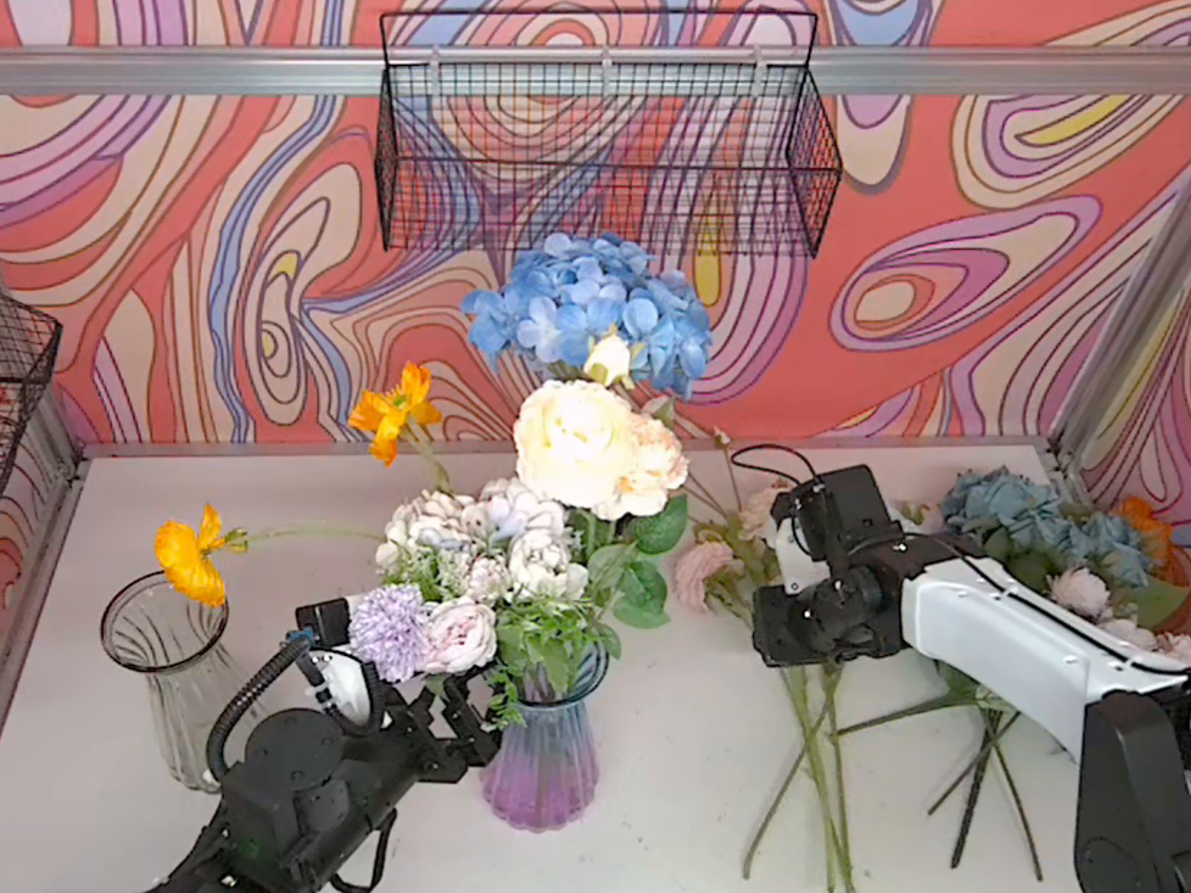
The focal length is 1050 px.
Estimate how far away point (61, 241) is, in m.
1.066
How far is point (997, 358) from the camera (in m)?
1.207
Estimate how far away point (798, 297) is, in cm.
115.0
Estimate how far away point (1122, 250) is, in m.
1.107
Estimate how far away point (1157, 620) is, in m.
1.084
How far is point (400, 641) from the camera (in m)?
0.668
